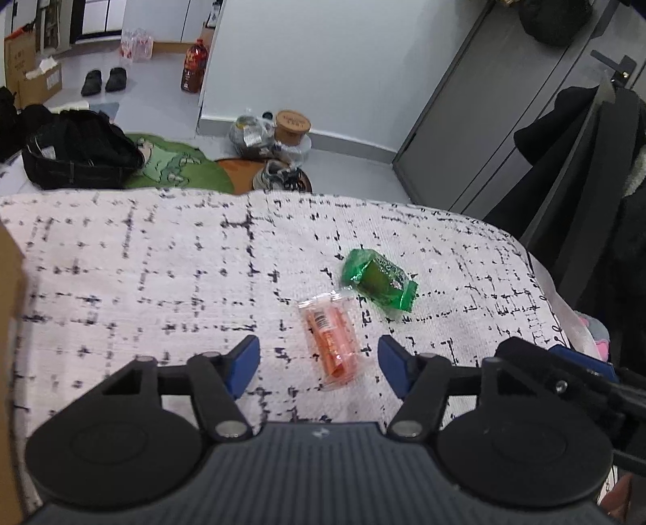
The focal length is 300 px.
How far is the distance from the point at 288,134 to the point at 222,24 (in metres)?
0.51

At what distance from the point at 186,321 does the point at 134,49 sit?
2153mm

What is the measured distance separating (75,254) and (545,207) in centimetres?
58.1

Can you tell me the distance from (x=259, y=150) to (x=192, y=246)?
2.981 feet

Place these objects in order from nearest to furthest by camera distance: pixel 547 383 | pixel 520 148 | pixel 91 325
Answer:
pixel 547 383 < pixel 91 325 < pixel 520 148

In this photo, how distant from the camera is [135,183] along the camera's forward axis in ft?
2.63

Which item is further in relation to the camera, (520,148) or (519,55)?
(519,55)

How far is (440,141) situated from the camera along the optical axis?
43.67 inches

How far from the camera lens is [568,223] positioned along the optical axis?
341 mm

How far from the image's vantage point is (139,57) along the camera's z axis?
52.53 inches

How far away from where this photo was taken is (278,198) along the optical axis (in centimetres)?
27.9

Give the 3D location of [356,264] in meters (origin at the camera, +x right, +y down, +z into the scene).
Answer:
(0.027, -0.004, 0.228)

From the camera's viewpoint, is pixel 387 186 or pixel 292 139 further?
pixel 387 186

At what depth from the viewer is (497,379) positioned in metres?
0.08

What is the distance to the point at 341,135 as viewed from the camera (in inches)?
48.94

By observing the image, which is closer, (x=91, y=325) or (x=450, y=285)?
(x=91, y=325)

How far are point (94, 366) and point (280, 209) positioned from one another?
20.3 centimetres

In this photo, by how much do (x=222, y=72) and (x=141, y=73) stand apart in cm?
85.3

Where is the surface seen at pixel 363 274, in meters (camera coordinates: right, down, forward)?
(0.032, 0.004, 0.222)

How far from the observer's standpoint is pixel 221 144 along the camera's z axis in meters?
1.06

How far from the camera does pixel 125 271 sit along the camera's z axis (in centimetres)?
18.7

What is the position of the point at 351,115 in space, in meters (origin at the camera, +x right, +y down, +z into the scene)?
(0.132, -0.661, 1.170)

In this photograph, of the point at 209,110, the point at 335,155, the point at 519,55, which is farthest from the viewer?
the point at 335,155
